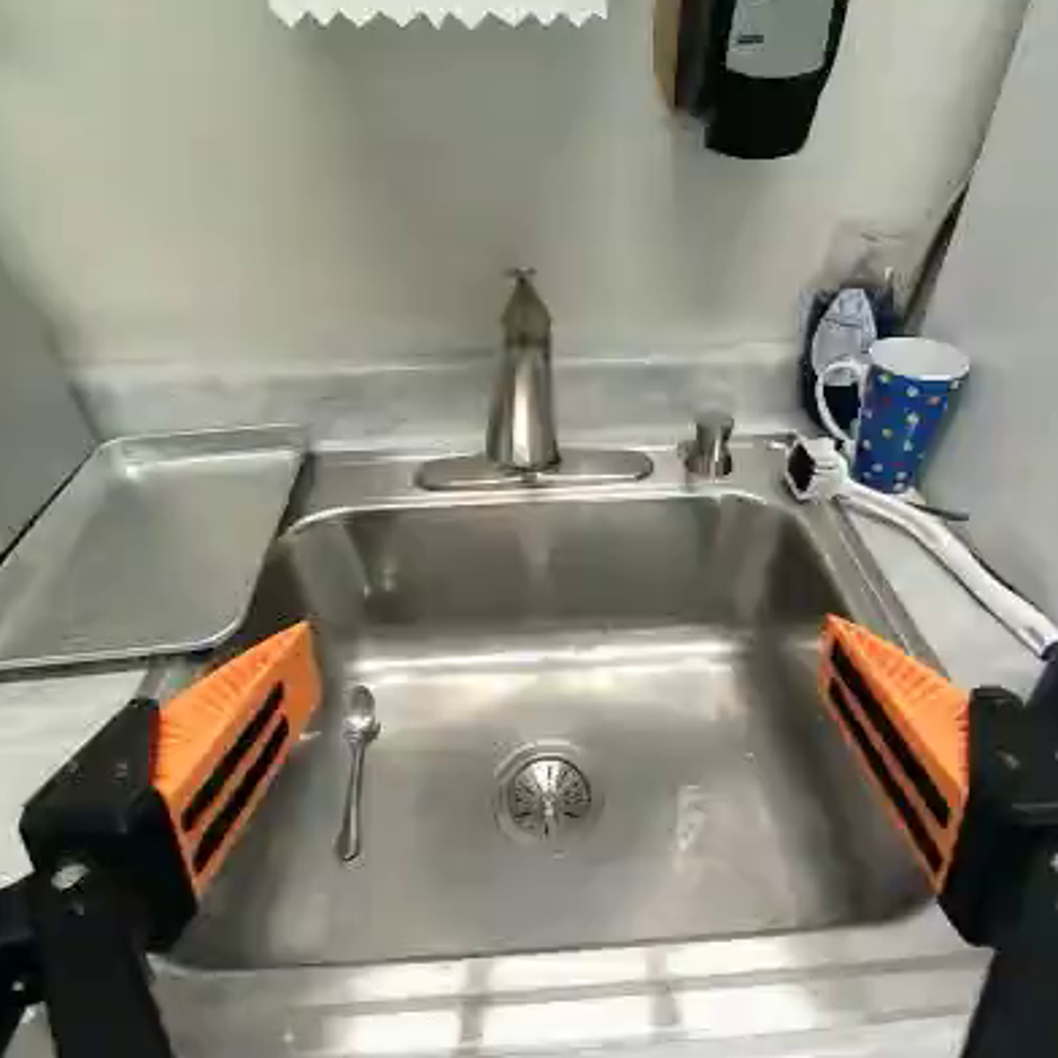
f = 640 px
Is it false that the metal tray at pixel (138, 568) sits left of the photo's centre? no
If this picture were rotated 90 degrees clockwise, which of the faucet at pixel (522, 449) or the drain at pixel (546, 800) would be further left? the drain
